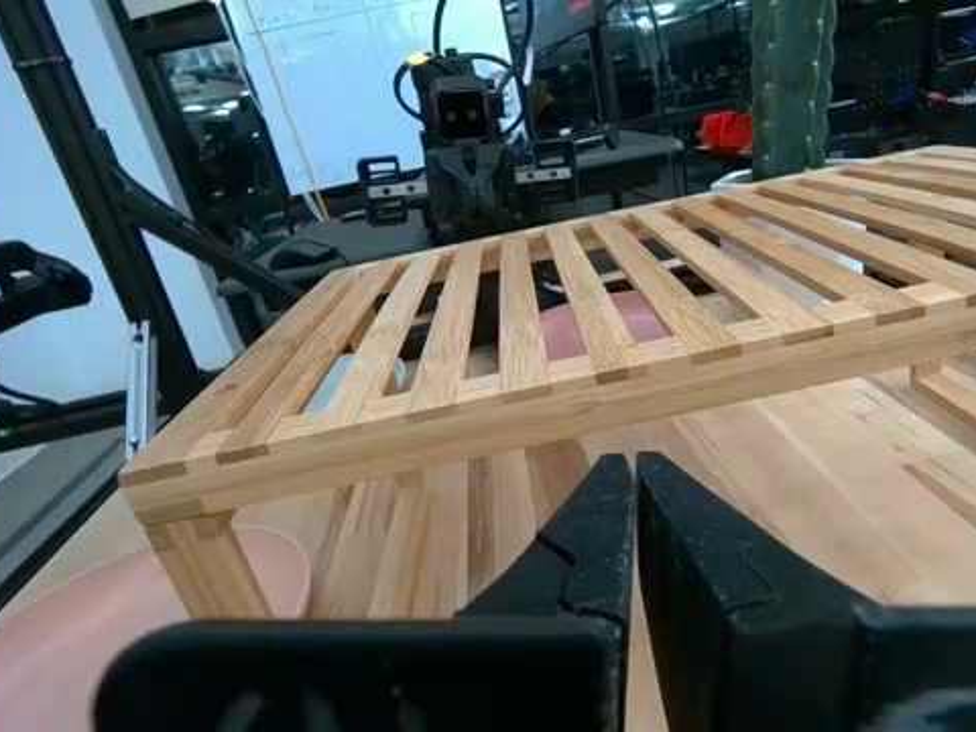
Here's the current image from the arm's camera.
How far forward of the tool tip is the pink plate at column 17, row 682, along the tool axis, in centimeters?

18 centimeters

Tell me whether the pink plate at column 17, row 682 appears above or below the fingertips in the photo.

Below

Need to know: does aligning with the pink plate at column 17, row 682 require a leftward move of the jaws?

Yep

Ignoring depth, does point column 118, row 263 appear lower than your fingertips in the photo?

Nope

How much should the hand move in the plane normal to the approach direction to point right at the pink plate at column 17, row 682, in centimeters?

Left 31 centimeters; down 23 centimeters

